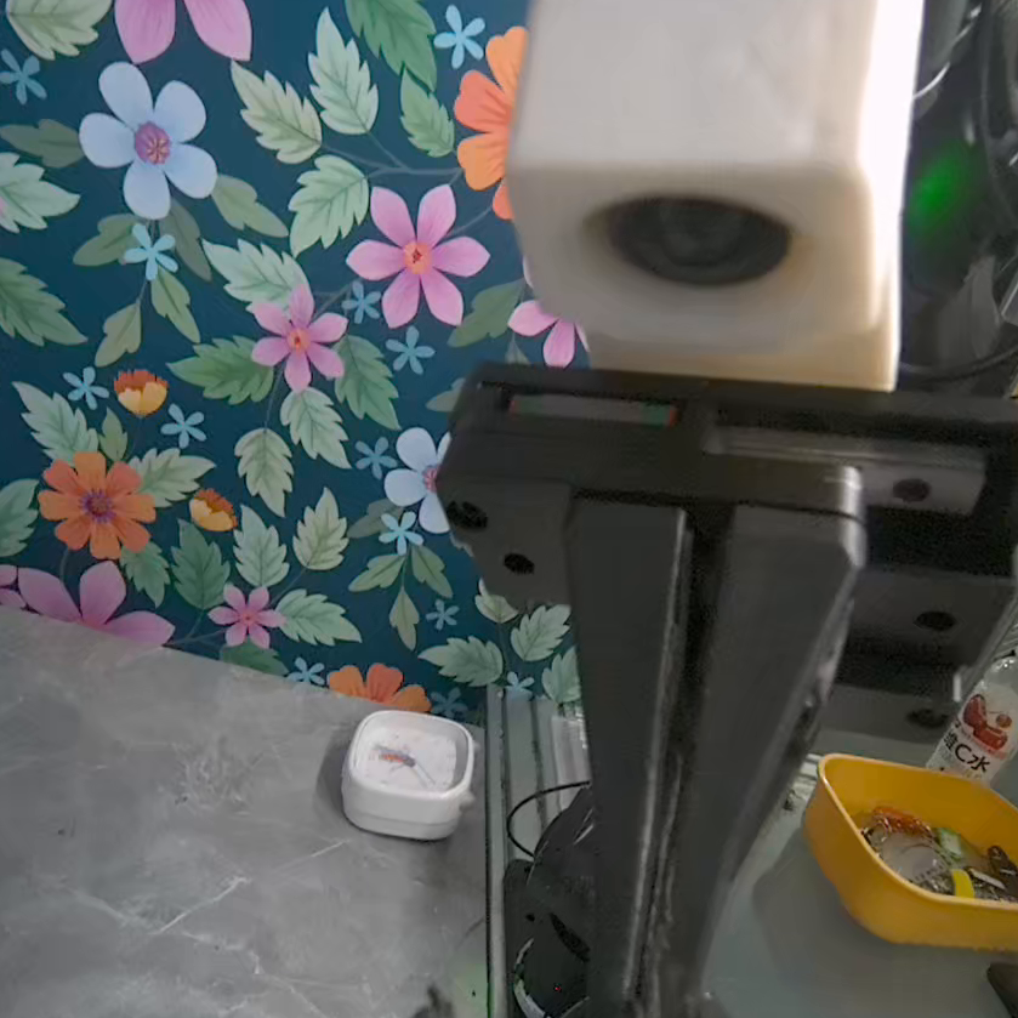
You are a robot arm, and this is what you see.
Is the small white box located at (407, 779) narrower than 2 inches or not? Write 1 for yes and 0 for no.
Answer:
0
If the small white box located at (407, 779) were picked up and set down at the yellow bowl located at (1005, 931), which way would it have moved across the image: left or right?
Answer:
Right.
Camera directions only: what left/right, up/down and forward/back move takes the small white box located at (407, 779) to the bottle located at (1005, 704)?
Answer:
22.4 inches to the right; 0.5 inches up; 10.2 inches forward.
Answer down or up: on screen, which way is the yellow bowl located at (1005, 931) from the bottle?
Answer:
Down.
